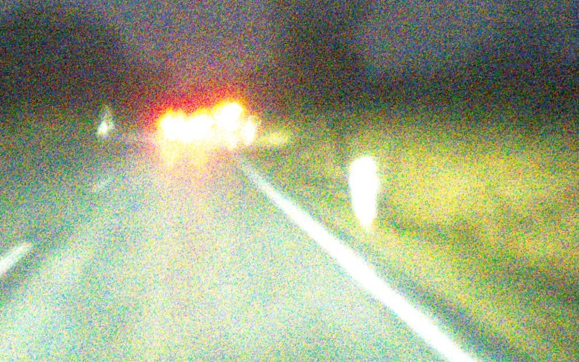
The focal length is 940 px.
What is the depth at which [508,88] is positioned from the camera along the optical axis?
25.0 m

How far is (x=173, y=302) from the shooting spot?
782cm

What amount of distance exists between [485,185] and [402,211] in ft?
7.52

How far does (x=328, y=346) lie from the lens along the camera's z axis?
652 centimetres

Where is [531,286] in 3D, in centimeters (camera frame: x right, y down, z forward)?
(230, 95, 931)

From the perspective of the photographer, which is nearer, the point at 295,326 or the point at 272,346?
the point at 272,346

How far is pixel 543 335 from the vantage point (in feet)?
22.5

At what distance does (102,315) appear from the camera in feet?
23.5

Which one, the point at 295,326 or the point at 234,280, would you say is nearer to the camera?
the point at 295,326

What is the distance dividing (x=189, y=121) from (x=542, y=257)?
31882mm

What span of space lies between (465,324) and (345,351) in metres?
1.28

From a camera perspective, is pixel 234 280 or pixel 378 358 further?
pixel 234 280

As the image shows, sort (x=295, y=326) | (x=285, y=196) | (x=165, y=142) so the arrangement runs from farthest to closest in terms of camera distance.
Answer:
1. (x=165, y=142)
2. (x=285, y=196)
3. (x=295, y=326)

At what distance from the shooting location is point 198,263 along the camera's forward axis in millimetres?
9639

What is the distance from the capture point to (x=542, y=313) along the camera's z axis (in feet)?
25.1

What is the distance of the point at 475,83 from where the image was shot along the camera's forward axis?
28.8 m

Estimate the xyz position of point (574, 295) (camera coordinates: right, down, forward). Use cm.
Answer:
(260, 99, 900)

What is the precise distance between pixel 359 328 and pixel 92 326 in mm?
1922

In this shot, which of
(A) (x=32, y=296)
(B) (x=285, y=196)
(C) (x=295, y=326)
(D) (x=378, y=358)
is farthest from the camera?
(B) (x=285, y=196)

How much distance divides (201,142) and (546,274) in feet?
108

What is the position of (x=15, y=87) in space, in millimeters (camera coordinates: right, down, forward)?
(-15982, -5198, 53312)

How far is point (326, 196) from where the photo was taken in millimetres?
17408

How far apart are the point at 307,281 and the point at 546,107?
12773 millimetres
